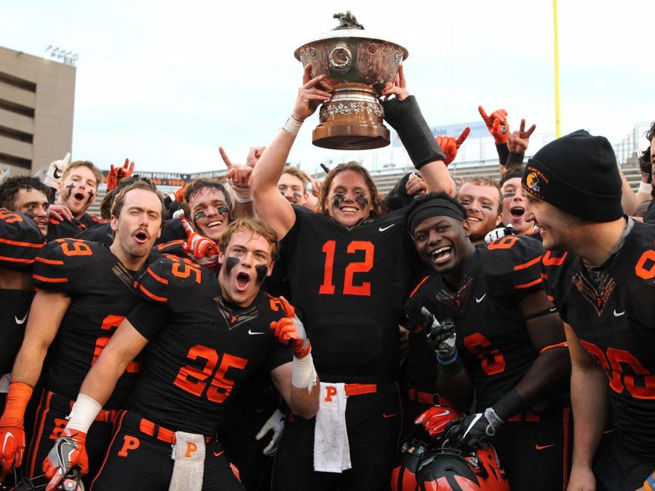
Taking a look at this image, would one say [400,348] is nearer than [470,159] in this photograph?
Yes

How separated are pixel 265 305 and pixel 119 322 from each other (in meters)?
0.80

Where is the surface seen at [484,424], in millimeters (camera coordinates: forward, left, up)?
(3277, -746, -851)

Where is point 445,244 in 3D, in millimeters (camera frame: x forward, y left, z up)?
(3593, -612, 4)

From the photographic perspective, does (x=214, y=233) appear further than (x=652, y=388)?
Yes

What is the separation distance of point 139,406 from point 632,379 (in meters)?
2.37

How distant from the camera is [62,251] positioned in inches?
151

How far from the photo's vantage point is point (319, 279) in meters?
4.04

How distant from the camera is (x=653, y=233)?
250 centimetres

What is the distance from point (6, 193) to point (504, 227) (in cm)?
375

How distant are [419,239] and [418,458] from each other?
1.14 metres

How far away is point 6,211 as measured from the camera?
426 cm

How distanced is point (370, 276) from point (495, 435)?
1.12 metres

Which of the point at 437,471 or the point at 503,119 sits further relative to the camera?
the point at 503,119

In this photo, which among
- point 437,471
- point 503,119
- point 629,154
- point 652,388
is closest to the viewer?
point 652,388

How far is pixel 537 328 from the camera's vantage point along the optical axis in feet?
11.2

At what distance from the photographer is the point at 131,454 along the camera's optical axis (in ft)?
11.3

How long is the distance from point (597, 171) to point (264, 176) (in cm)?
208

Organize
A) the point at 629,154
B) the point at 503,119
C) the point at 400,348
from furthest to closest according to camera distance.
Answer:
the point at 629,154, the point at 503,119, the point at 400,348

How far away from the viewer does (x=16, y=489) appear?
3.42m

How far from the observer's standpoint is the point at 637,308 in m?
2.41

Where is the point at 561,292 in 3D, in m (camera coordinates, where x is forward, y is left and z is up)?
(2.80, -0.95, -0.19)

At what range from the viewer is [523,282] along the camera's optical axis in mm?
3422
